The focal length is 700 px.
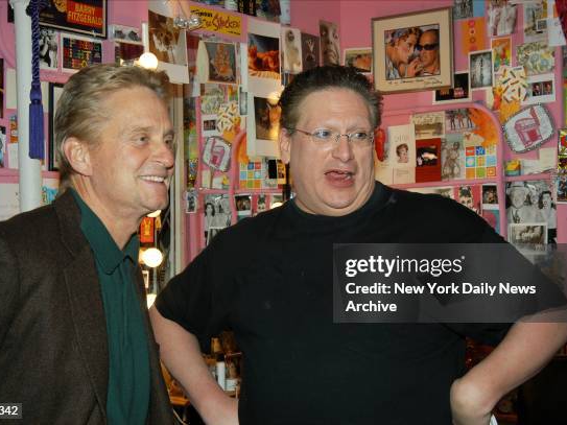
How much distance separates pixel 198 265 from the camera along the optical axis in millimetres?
1723

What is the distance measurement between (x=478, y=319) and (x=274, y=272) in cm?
46

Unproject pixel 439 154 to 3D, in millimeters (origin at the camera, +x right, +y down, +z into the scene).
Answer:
(811, -305, 3681)

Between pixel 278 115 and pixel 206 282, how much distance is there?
1.82 meters

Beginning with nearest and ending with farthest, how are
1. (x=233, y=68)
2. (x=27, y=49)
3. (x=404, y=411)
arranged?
(x=404, y=411)
(x=27, y=49)
(x=233, y=68)

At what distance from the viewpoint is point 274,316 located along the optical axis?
156 centimetres

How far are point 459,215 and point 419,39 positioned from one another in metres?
2.41

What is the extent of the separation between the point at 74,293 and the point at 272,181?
2.21 m

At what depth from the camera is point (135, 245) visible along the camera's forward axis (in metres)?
1.60

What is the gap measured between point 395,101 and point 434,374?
254 centimetres

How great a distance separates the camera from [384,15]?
152 inches

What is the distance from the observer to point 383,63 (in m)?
3.82

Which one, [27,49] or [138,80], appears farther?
[27,49]

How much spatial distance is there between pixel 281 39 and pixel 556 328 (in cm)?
241

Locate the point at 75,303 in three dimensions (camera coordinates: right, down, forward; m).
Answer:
(-0.38, 0.17, 1.29)

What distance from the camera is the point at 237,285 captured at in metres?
1.64

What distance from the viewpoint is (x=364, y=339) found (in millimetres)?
1485

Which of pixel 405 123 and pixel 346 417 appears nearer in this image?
pixel 346 417

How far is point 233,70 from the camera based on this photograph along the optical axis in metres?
3.28

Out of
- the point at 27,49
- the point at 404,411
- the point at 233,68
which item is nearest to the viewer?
the point at 404,411

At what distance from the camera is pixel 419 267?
1544 mm

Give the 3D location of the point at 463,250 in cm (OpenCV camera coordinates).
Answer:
(38, 8, 151)

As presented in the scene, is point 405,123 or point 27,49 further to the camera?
point 405,123
